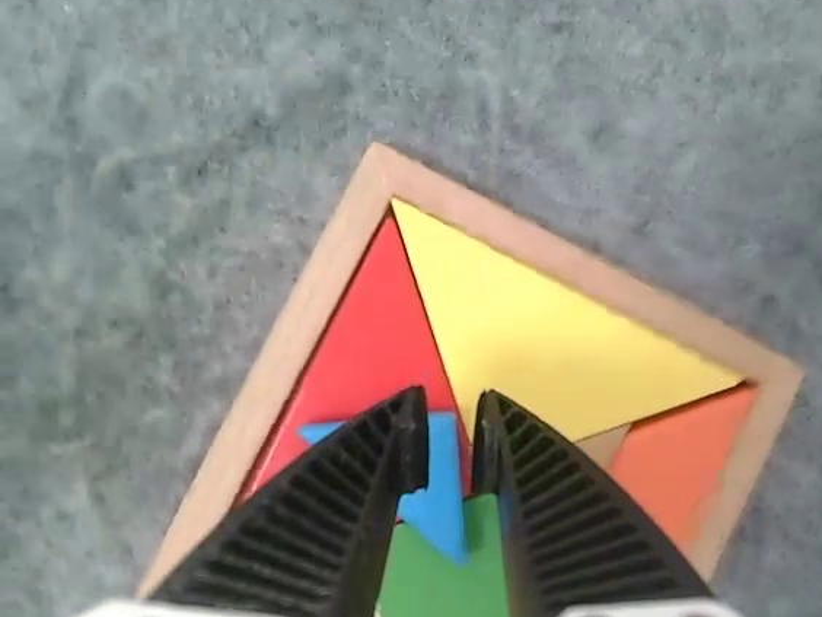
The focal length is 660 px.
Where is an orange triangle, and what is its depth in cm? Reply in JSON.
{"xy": [668, 463], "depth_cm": 16.5}
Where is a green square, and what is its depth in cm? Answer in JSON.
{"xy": [442, 606], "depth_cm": 15.9}
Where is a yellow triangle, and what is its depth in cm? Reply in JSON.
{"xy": [516, 334], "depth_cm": 16.2}
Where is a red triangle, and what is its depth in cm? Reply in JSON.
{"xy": [376, 349], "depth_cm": 15.8}
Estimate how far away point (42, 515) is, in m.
0.161
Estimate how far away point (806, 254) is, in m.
0.180
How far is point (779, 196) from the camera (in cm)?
17.9
